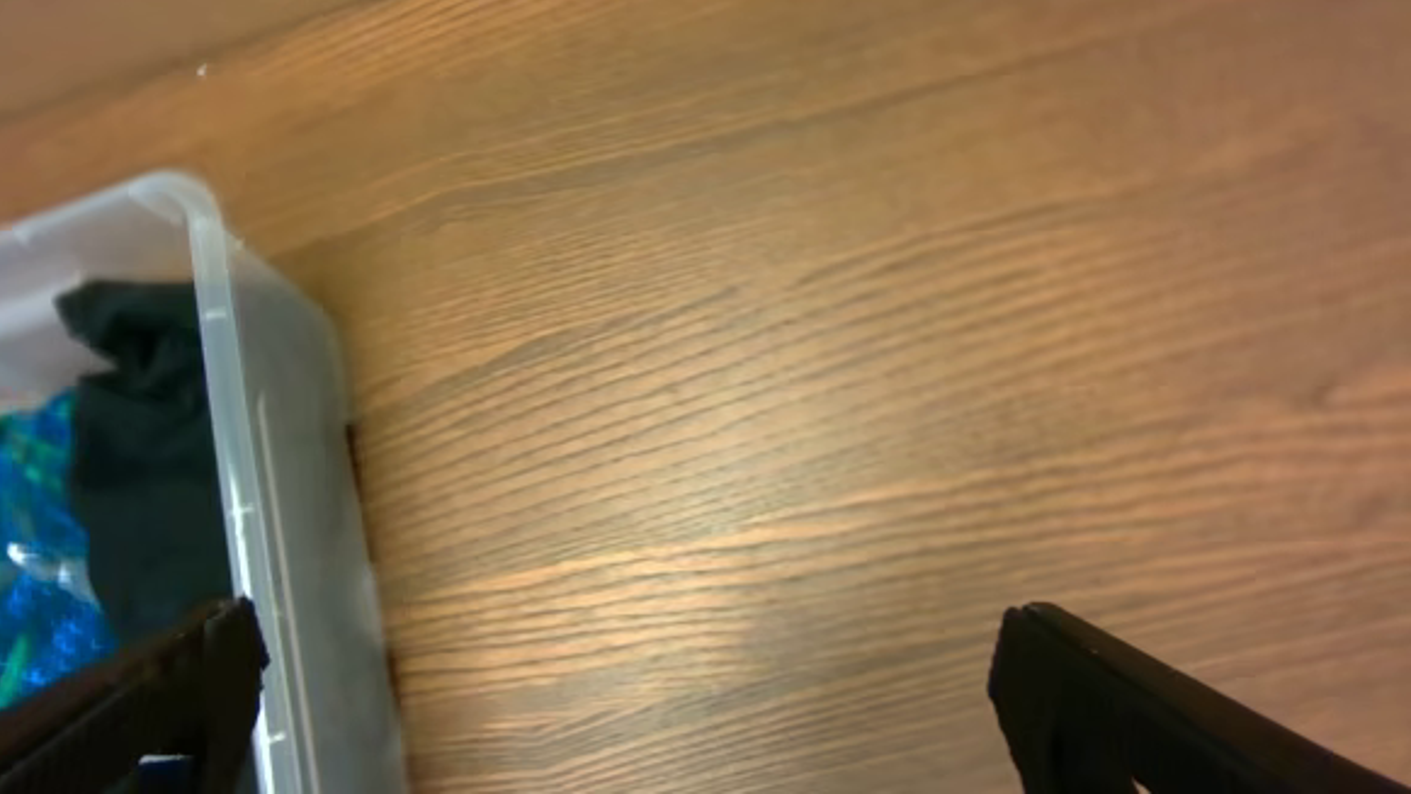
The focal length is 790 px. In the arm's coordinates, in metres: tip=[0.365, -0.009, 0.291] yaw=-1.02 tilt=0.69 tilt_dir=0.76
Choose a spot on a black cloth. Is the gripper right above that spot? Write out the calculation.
Black cloth: pixel (144, 464)
Where the gripper would land: (733, 574)
Error right in the image ≈ -0.265 m
Error up in the image ≈ 0.046 m
Image right, in the arm's axes = (cos(yaw), sin(yaw)) = (cos(-1.02), sin(-1.02)) = (0.523, -0.852)
Image up, in the arm's axes = (-sin(yaw), cos(yaw)) = (0.852, 0.523)
Move = error right × image right + error up × image up = -0.265 × (0.523, -0.852) + 0.046 × (0.852, 0.523) = (-0.099, 0.250) m
Target = tip + move = (0.365, -0.009) + (-0.099, 0.250) = (0.266, 0.241) m
Distance to move = √((-0.099)² + 0.250²) = 0.269 m
Lined up (within 0.02 m)? 0.269 ≥ 0.02, so no
